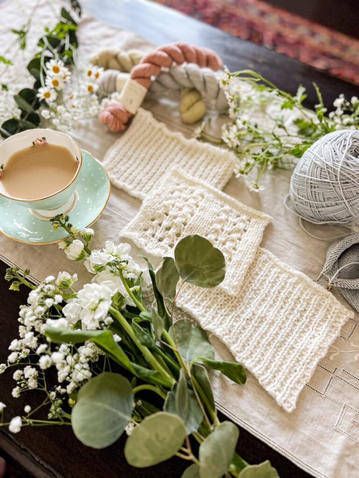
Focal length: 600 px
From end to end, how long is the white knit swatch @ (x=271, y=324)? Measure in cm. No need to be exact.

18

